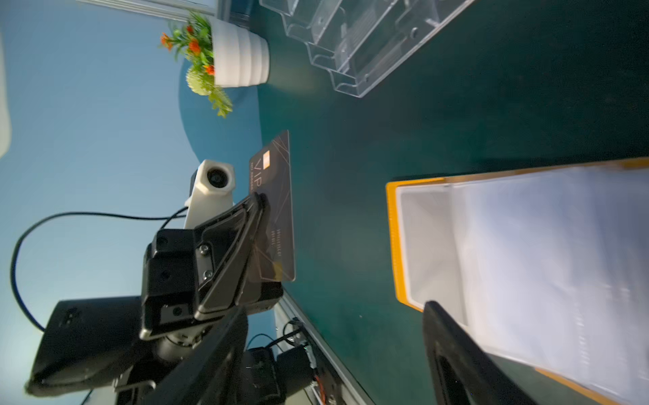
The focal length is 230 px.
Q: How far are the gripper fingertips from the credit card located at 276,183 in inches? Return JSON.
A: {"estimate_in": 2.9}
